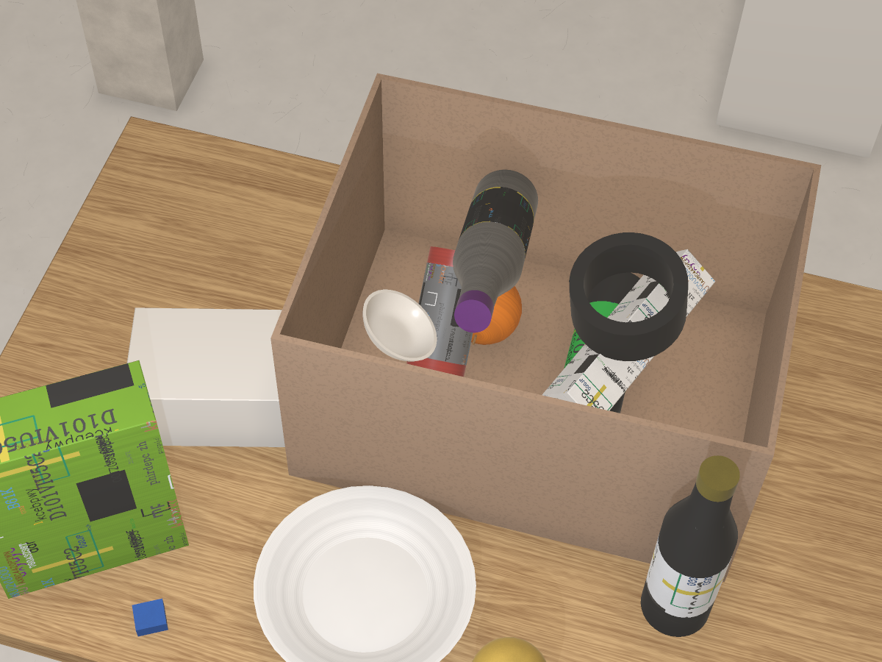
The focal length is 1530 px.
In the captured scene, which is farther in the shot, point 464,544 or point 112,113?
point 112,113

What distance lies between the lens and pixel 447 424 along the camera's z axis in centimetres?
124.3

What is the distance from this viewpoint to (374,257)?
1.528m

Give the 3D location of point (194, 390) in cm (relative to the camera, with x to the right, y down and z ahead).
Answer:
(-21.7, 5.2, 134.3)

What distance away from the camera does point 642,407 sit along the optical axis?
1433 mm

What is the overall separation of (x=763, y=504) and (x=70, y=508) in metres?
0.608

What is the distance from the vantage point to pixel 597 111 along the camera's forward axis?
2700mm

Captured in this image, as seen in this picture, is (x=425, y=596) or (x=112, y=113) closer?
(x=425, y=596)

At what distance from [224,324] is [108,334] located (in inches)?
6.07

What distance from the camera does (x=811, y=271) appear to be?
8.219ft

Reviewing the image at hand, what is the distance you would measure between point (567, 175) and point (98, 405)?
488 mm

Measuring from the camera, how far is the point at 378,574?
1.330 m

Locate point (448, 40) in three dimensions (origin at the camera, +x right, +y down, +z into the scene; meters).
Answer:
(0.014, -0.532, 2.794)

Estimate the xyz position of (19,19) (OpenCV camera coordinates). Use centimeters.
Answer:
(-77.5, -57.2, 280.6)

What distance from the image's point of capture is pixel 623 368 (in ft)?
4.360

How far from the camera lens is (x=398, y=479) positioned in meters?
1.340

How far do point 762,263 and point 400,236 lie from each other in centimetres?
36.1

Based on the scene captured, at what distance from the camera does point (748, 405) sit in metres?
1.436

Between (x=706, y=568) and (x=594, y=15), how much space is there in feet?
5.952

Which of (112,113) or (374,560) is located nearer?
(374,560)

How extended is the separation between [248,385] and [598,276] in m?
0.323
